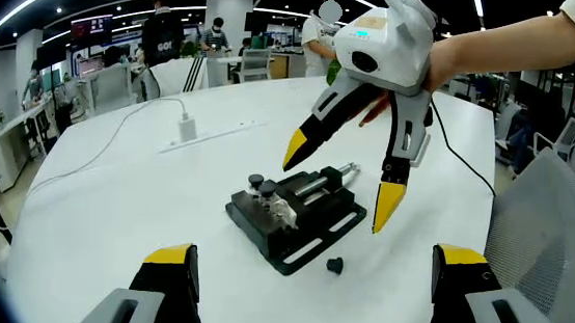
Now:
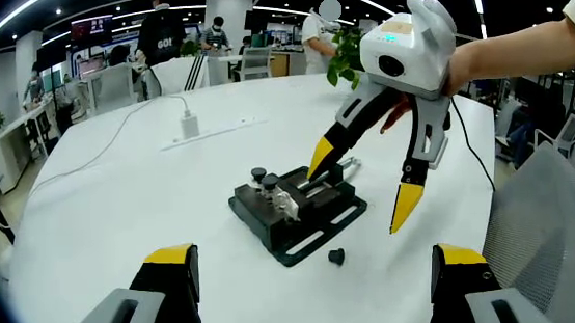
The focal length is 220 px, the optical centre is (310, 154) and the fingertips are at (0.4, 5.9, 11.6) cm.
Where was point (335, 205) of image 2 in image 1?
[334, 212]
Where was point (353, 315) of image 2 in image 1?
out of view
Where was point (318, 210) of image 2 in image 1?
[316, 217]
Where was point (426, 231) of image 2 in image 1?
[425, 237]
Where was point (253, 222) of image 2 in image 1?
[250, 230]
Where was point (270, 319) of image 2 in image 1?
out of view
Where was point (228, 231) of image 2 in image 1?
[226, 237]
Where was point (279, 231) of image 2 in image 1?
[277, 239]
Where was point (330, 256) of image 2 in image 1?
[328, 264]
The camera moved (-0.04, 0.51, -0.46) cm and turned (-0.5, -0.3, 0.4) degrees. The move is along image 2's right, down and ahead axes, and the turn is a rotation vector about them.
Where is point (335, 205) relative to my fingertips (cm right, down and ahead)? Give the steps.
In image 1: (334, 212)
Lens distortion: small
Without the rotation = (334, 212) rotated by (0.5, 0.3, -0.4) degrees = (336, 210)
Shift in y = 210 - 205 = 5 px, too small to triangulate
Depth by eye: about 28.1 cm
Right of the camera = (x - centre x) * depth / focal length = (335 - 310) * 28.1 / 220 = 3.2 cm
Down from the camera = (y - centre y) * depth / focal length = (205 - 154) * 28.1 / 220 = 6.5 cm
From the fingertips = (right, down, depth) - fingertips = (3.2, 6.5, 28.1) - (0.4, 5.9, 11.6) = (2.8, 0.6, 16.5) cm
Between the fingers? no
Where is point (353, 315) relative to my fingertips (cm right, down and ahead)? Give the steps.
In image 1: out of view, so can't triangulate
Depth by eye: about 16.0 cm
Right of the camera: about 3.9 cm
Down from the camera: about 14.7 cm
From the fingertips = (right, down, depth) - fingertips = (3.9, 14.7, 16.0) - (0.4, 5.9, 11.6) = (3.5, 8.8, 4.4) cm
Between the fingers? no
